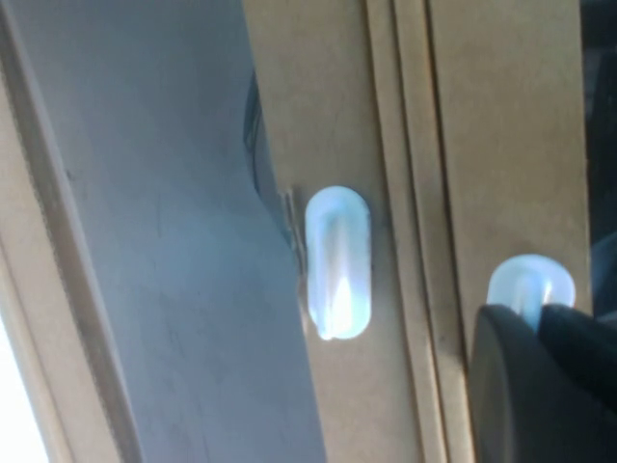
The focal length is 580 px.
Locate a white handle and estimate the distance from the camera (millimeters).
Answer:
[530, 280], 116 millimeters

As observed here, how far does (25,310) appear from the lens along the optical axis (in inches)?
7.95

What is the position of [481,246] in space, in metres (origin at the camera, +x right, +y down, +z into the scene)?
(0.038, 0.002, 0.122)

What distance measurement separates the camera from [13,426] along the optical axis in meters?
0.202

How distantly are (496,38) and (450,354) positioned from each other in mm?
68

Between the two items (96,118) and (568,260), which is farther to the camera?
(96,118)

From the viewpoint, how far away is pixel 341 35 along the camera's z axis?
0.401ft

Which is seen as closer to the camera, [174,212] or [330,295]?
[330,295]

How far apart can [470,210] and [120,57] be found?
0.104 meters

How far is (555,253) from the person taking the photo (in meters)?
0.117

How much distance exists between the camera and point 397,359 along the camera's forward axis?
140 millimetres

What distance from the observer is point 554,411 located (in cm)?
7.6

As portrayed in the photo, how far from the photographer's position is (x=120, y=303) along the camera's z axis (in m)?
0.187

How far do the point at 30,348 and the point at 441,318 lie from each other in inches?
5.82

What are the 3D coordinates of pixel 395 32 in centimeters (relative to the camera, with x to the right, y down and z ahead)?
(1.9, -4.1, 11.8)

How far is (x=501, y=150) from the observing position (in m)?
0.116

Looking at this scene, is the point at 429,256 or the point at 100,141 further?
the point at 100,141

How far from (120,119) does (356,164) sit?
76 millimetres
